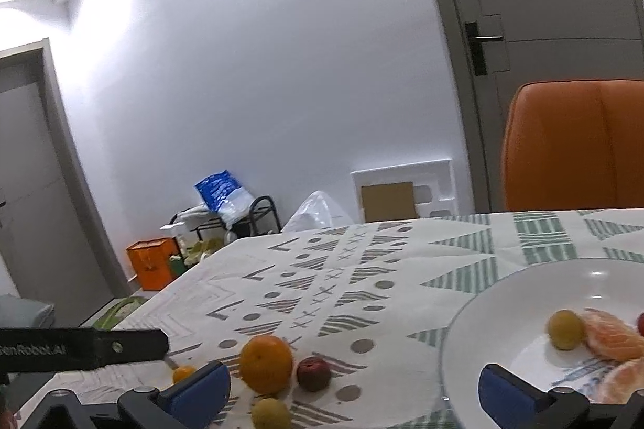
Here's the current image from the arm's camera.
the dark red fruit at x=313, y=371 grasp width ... 2.6cm
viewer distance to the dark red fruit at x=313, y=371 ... 26.6cm
